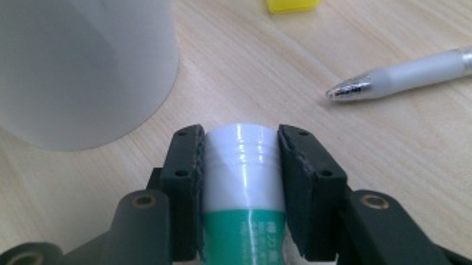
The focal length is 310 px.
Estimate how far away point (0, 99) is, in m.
0.086
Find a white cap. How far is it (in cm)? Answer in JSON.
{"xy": [243, 172], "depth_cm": 8.3}
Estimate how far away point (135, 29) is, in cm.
9.0
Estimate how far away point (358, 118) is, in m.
0.122
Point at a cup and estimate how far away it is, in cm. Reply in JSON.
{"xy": [43, 36], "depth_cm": 7.1}
